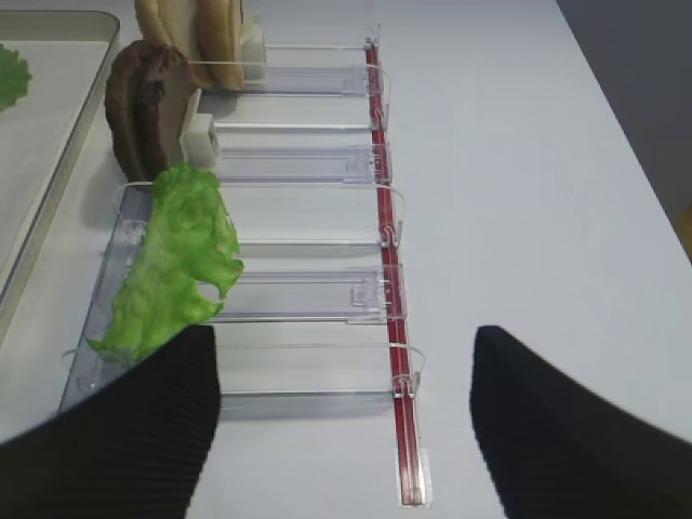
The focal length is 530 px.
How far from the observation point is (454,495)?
0.875ft

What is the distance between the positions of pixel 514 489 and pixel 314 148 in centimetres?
34.0

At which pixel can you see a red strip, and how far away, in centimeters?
(395, 325), 31.8 centimeters

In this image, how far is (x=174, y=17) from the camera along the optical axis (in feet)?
1.21

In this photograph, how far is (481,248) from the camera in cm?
36.1

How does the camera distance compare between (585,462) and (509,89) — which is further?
(509,89)

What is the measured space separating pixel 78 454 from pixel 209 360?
4.5 cm

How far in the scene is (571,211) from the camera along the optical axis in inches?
15.13

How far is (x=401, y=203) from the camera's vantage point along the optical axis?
0.38m

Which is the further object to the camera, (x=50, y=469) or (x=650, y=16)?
(x=650, y=16)

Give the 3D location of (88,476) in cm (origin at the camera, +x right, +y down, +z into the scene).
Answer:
(-3.1, 2.7, 6.2)

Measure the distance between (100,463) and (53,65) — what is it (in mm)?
481

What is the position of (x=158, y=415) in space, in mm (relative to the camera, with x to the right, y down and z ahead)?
(-31, 28, 85)

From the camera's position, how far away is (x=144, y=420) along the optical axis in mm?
80

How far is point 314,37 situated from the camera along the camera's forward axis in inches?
19.74

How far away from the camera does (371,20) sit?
52.0cm

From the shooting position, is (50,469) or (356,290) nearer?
(50,469)

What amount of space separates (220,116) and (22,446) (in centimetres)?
38.6
